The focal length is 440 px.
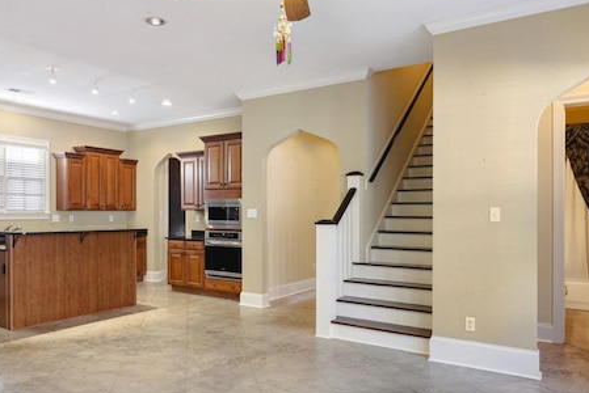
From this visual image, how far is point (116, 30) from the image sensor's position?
4.06 meters

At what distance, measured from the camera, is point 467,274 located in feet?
12.3

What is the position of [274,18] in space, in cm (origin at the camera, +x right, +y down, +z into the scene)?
(-17, -151, 385)

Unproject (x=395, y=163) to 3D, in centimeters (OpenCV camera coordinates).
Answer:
(136, -44, 603)

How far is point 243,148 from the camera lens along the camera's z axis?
6.35m

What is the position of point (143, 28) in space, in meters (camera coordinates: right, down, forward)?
(-1.36, -1.51, 4.02)

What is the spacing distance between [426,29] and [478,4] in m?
0.51

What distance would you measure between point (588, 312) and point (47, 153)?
8.52 m

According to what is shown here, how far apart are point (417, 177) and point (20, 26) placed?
491 centimetres

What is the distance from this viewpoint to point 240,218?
658 centimetres

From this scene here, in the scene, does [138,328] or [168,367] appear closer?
[168,367]

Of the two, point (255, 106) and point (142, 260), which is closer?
point (255, 106)

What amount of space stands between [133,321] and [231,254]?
1.83m

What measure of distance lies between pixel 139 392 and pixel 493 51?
3848mm

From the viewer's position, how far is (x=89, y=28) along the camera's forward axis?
13.1 feet

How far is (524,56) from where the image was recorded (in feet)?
11.9

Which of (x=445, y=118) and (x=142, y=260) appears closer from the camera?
(x=445, y=118)

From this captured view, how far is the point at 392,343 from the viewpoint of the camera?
4.18m

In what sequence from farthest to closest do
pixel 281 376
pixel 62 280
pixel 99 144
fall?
1. pixel 99 144
2. pixel 62 280
3. pixel 281 376

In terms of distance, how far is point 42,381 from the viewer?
3.28m

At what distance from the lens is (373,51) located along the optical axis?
4.67 m

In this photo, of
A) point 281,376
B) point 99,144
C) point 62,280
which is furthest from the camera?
point 99,144

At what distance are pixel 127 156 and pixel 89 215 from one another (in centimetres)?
145
